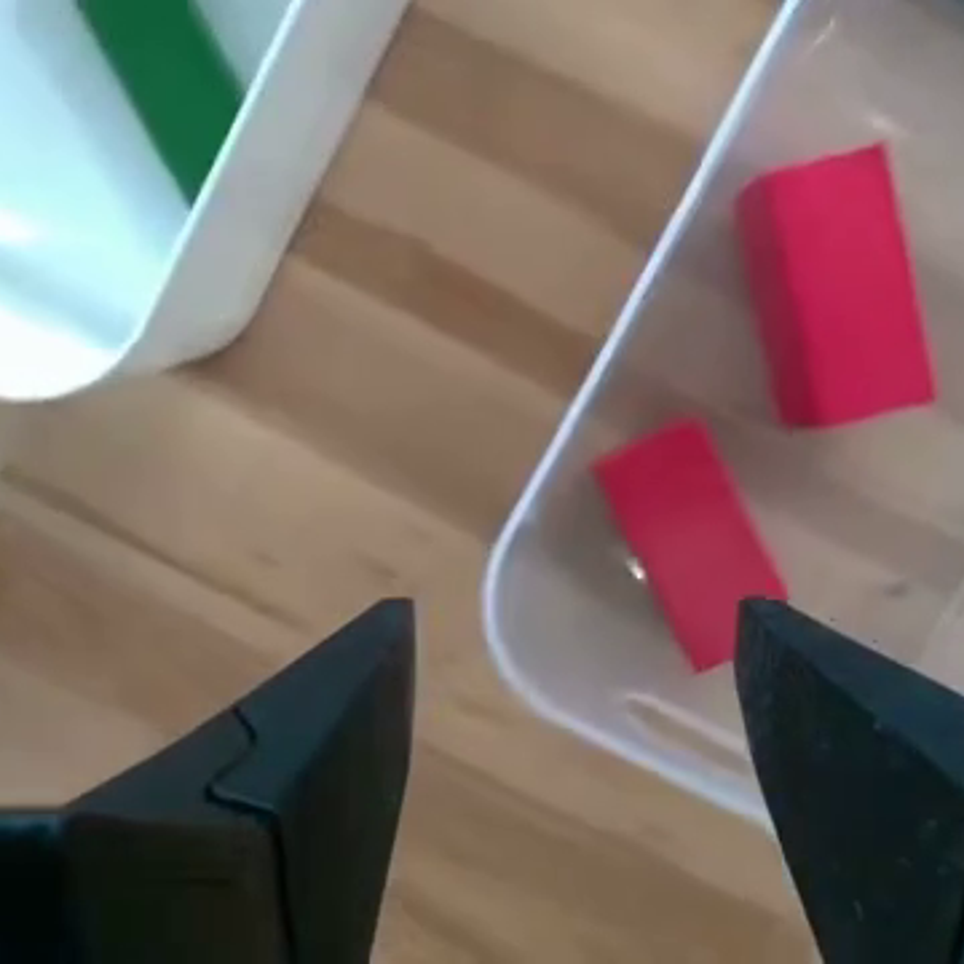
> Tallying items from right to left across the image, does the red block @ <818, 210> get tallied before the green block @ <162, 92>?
Yes.
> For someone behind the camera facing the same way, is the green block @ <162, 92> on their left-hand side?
Yes.
